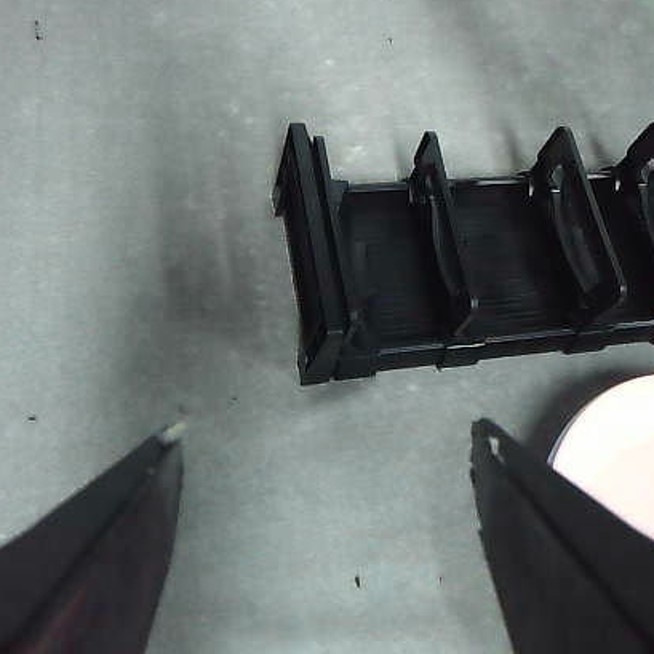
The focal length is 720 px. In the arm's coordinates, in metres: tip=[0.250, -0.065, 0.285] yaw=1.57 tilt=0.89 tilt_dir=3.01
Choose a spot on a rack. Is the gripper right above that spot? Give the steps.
Rack: pixel (429, 269)
Spot straight below the gripper: (245, 605)
Error right in the image ≈ 0.097 m
Error up in the image ≈ 0.180 m
Image right, in the arm's axes = (cos(yaw), sin(yaw)) = (cos(1.57), sin(1.57)) = (0.001, 1.000)
Image up, in the arm's axes = (-sin(yaw), cos(yaw)) = (-1.000, 0.001)
Move = error right × image right + error up × image up = 0.097 × (0.001, 1.000) + 0.180 × (-1.000, 0.001) = (-0.180, 0.097) m
New position = tip + move = (0.250, -0.065) + (-0.180, 0.097) = (0.070, 0.032) m
Length of the move = √((-0.180)² + 0.097²) = 0.204 m
Lined up (within 0.02 m)? 0.204 ≥ 0.02, so no
